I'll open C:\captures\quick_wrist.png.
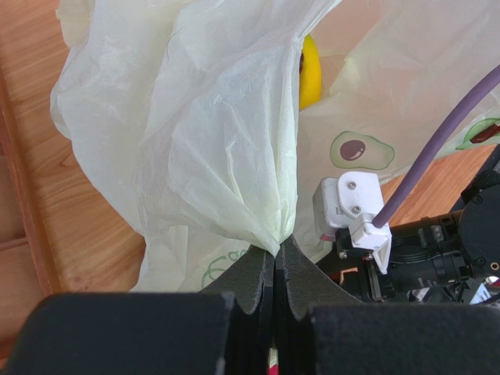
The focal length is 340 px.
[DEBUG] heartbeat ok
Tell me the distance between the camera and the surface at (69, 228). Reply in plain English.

About 331 mm from the camera.

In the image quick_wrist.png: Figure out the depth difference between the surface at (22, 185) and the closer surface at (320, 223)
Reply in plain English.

Just about 54 mm.

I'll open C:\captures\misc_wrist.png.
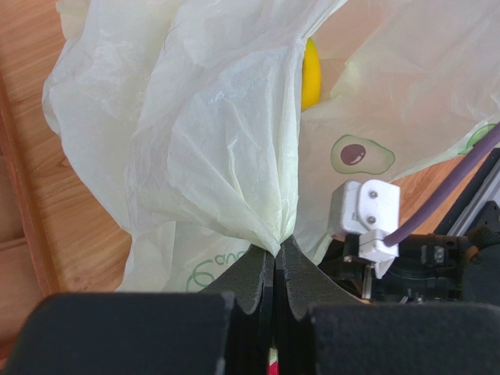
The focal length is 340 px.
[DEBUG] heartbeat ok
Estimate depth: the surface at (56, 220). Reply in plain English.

Approximately 328 mm.

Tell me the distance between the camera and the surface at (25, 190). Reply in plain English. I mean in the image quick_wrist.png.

About 292 mm from the camera.

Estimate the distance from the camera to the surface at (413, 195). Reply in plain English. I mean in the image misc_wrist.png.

Somewhere near 500 mm.

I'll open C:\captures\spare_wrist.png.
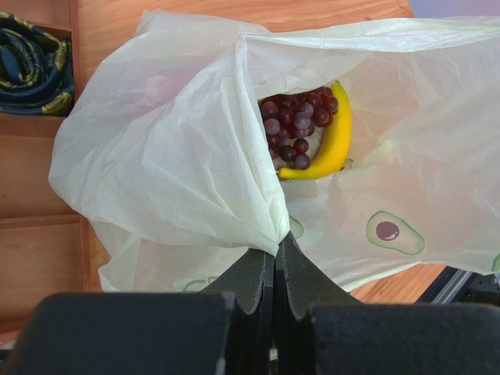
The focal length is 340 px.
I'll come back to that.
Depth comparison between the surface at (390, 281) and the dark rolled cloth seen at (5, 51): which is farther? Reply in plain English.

I think the surface at (390, 281).

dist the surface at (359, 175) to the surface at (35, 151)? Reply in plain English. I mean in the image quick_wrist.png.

My estimate is 295 mm.

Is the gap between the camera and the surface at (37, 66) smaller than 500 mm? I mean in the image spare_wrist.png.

Yes.

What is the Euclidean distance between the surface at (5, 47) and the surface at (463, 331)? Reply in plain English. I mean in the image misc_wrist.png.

Just about 419 mm.

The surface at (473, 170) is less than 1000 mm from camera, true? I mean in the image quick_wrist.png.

Yes.

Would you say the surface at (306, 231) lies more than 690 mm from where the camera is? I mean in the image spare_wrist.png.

No.

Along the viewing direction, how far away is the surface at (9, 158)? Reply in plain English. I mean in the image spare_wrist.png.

It's 317 mm away.

